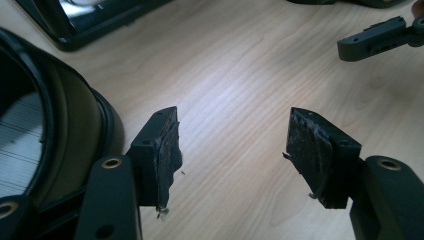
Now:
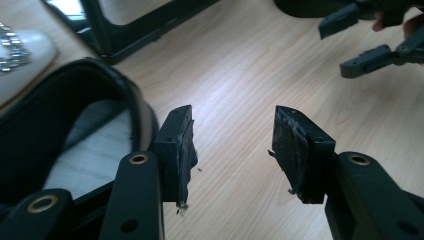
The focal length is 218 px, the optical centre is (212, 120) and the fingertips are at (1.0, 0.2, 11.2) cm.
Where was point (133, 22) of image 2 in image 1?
[100, 1]
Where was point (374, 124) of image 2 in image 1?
[388, 126]
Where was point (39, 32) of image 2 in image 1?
out of view
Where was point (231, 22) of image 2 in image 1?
[220, 6]
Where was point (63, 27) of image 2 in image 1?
[13, 4]
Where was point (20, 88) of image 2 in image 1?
out of view
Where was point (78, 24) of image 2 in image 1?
[29, 0]
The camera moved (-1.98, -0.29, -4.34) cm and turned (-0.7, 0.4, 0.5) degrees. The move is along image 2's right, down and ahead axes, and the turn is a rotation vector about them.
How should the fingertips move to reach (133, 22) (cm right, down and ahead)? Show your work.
In image 1: (100, 1)
Lens distortion: small
Without the rotation = (100, 1) rotated by (0.7, -0.4, -0.5) degrees = (96, -2)
Shift in x = 96 − 133 = -37 px
Pixels from centre = 96 − 212 = -116 px
Depth = (focal length × move right − pixels from centre × move ahead) / shift = (218 × (-1.98) − (-116) × (-4.34)) / (-37) = (-431.64 − 503.44) / (-37) = -935.08 / (-37) = 25.3 cm
Right of the camera = (x − centre x) × depth / focal length = (133 − 212) × 25.3 / 218 = -9.2 cm
Down from the camera = (y − centre y) × depth / focal length = (22 − 120) × 25.3 / 218 = -11.4 cm
From the fingertips = (right, down, depth) − fingertips = (-9.2, -11.4, 25.3) − (1.0, 0.2, 11.2) = (-10.2, -11.6, 14.1) cm
Between the fingers? no
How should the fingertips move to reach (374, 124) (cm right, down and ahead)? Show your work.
In image 1: (388, 126)
Lens distortion: small
Without the rotation = (388, 126) rotated by (0.7, -0.4, -0.5) degrees = (385, 122)
Shift in x = 385 − 374 = 11 px
Pixels from centre = 385 − 212 = 173 px
Depth = (focal length × move right − pixels from centre × move ahead) / shift = (218 × (-1.98) − 173 × (-4.34)) / 11 = (-431.64 − (-750.82)) / 11 = 319.18 / 11 = 29.0 cm
Right of the camera ≈ 21.9 cm
Down from the camera ≈ 0.6 cm
From the fingertips = (right, down, depth) − fingertips = (21.9, 0.6, 29.0) − (1.0, 0.2, 11.2) = (20.9, 0.4, 17.8) cm
Between the fingers? no
